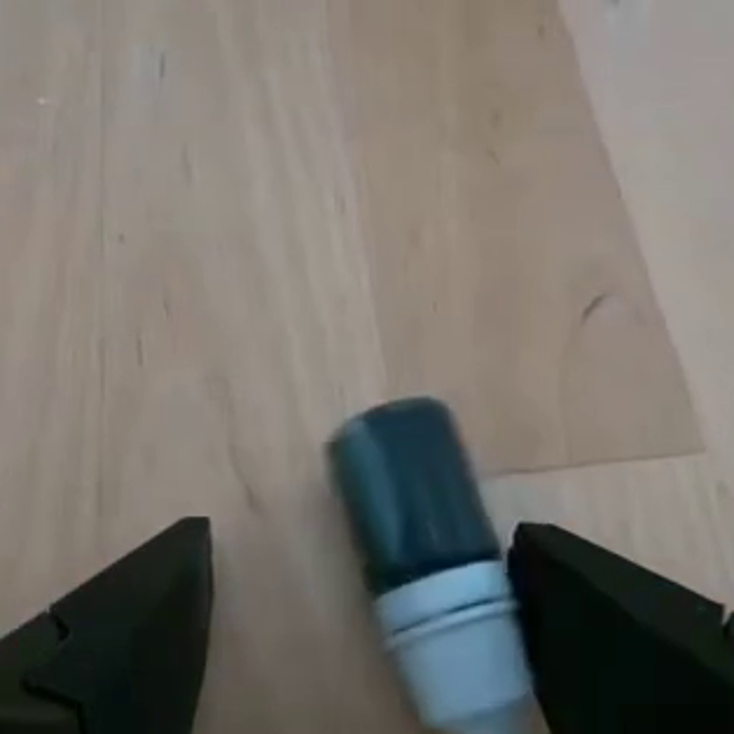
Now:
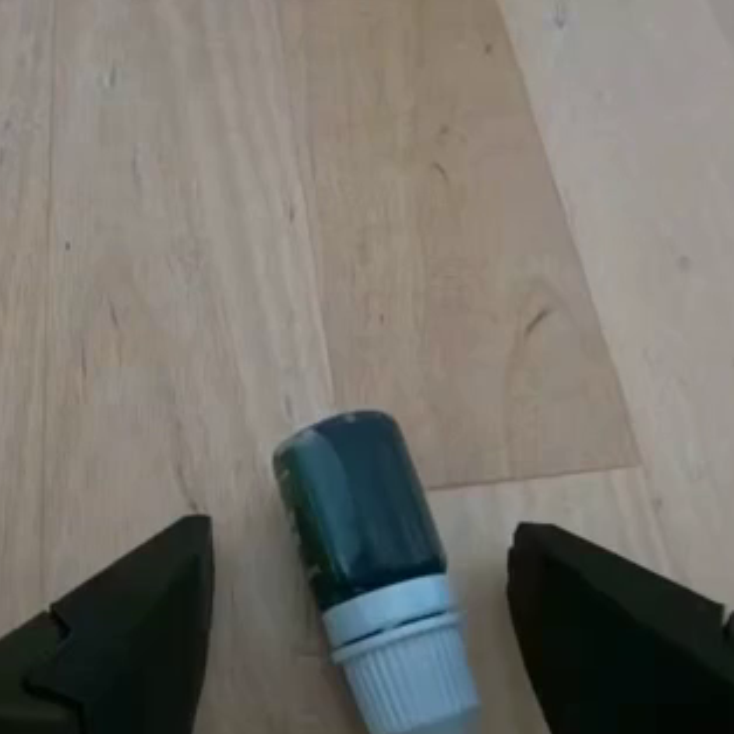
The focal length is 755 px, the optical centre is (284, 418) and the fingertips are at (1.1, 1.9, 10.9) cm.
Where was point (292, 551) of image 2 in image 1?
[345, 536]
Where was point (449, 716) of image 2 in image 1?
[499, 705]
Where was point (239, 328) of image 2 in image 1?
[290, 315]
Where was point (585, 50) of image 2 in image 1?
[641, 29]
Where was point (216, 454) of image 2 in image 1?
[270, 440]
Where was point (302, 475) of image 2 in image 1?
[351, 464]
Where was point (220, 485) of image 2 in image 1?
[275, 470]
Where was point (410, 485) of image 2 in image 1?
[461, 472]
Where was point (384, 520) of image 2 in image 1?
[433, 507]
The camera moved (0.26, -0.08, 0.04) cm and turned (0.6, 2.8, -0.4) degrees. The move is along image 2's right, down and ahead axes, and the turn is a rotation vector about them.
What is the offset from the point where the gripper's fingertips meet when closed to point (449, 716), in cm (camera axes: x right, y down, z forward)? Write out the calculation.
In image 1: (499, 705)
Lens distortion: small
With the camera's turn undone = (499, 705) rotated by (-0.6, -2.8, 0.4) degrees = (458, 712)
Shift in x = 458 - 449 = 9 px, too small to triangulate
Depth ≈ 9.1 cm
Right of the camera = (x - centre x) · depth / focal length = (449 - 284) · 9.1 / 755 = 2.0 cm
Down from the camera = (y - centre y) · depth / focal length = (716 - 418) · 9.1 / 755 = 3.6 cm
Offset = (right, down, depth) - fingertips = (2.0, 3.6, 9.1) - (1.1, 1.9, 10.9) = (0.9, 1.7, -1.8) cm
Is that point where the fingertips would close? maybe
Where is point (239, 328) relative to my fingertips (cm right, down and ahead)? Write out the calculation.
In image 1: (290, 315)
Lens distortion: small
With the camera's turn undone = (290, 315) rotated by (-0.6, -2.8, 0.4) degrees = (254, 323)
Shift in x = 254 - 239 = 15 px
Pixels from centre = 254 - 284 = -30 px
Depth = (focal length · move right - pixels from centre · move ahead) / shift = (755 · 0.26 - (-30) · 0.04) / 15 = (196.3 - (-1.2)) / 15 = 197.5 / 15 = 13.2 cm
Right of the camera = (x - centre x) · depth / focal length = (239 - 284) · 13.2 / 755 = -0.8 cm
Down from the camera = (y - centre y) · depth / focal length = (328 - 418) · 13.2 / 755 = -1.6 cm
Offset = (right, down, depth) - fingertips = (-0.8, -1.6, 13.2) - (1.1, 1.9, 10.9) = (-1.9, -3.5, 2.3) cm
Is that point where the fingertips would close? no
